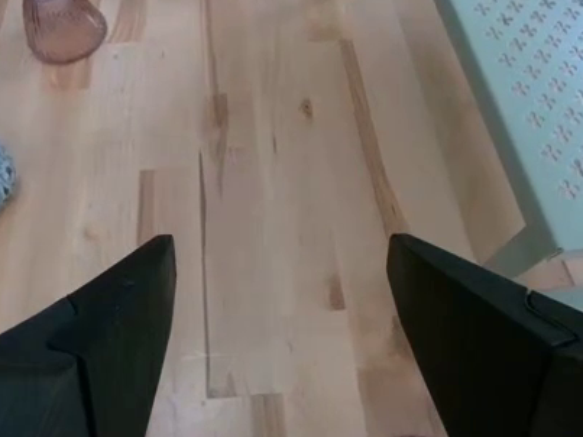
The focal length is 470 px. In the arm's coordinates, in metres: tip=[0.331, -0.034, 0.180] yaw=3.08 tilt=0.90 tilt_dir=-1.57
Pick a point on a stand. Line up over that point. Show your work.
Stand: at (576, 81)
Where the gripper would land: (292, 380)
Offset right in the image: about 0.124 m
Offset up in the image: about 0.099 m
Image right, in the arm's axes = (cos(yaw), sin(yaw)) = (cos(3.08), sin(3.08)) = (-0.998, 0.062)
Image up, in the arm's axes = (-sin(yaw), cos(yaw)) = (-0.062, -0.998)
Move = offset right * image right + offset up * image up = 0.124 * (-0.998, 0.062) + 0.099 * (-0.062, -0.998) = (-0.130, -0.091) m
New position = tip + move = (0.331, -0.034) + (-0.130, -0.091) = (0.201, -0.125) m
Distance to move = sqrt((-0.130)^2 + (-0.091)^2) = 0.159 m
Lined up before moving (within 0.02 m)? 0.159 >= 0.02, so no
